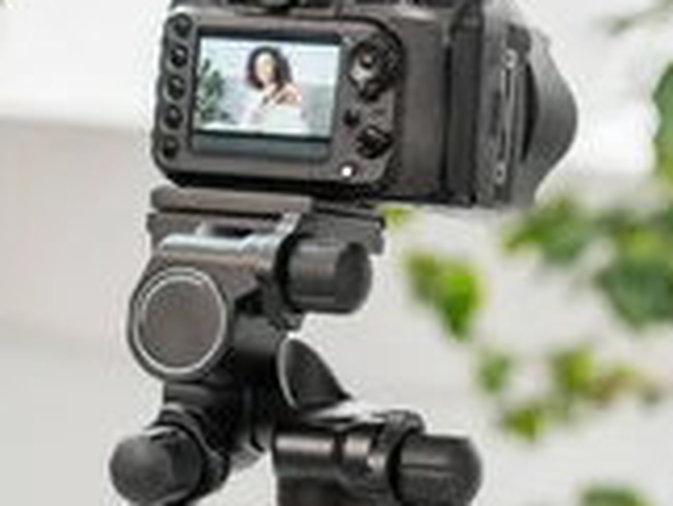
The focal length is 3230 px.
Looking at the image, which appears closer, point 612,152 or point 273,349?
point 273,349

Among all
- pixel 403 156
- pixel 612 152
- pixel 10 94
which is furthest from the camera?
pixel 10 94

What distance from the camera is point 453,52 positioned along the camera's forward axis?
1497 millimetres

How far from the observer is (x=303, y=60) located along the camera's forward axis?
150 centimetres

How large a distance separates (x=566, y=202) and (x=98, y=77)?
1.17 metres

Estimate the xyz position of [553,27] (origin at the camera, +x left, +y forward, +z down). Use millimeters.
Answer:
(-237, 3526, -247)

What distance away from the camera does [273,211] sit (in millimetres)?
1500

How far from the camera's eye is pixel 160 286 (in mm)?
1474

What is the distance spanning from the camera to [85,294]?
3980mm

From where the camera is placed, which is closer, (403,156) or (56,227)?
(403,156)

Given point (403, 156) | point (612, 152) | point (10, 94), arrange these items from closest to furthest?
1. point (403, 156)
2. point (612, 152)
3. point (10, 94)

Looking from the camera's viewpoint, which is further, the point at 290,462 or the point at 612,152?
the point at 612,152

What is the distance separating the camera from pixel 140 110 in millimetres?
3917

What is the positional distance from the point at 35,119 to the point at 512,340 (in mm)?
761

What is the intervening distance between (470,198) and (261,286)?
111 mm

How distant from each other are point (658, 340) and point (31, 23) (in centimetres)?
106

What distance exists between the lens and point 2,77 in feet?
13.6

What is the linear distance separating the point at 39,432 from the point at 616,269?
135cm

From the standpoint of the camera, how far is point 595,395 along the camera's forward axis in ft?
10.2

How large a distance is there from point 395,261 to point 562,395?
1.67ft

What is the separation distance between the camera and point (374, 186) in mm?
1480

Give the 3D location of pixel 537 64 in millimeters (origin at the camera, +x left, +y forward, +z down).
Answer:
(-97, 1569, -91)

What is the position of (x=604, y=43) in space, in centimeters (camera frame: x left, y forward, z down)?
(-29, 347, -22)
